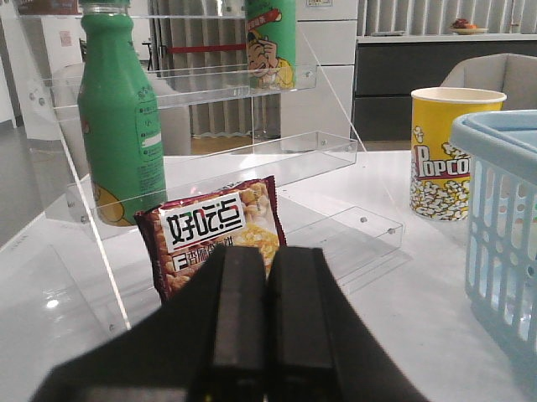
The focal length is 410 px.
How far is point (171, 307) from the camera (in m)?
0.079
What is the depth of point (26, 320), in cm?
41.0
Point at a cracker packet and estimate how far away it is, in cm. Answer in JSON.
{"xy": [216, 239], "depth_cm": 37.2}
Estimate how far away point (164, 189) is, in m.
0.390
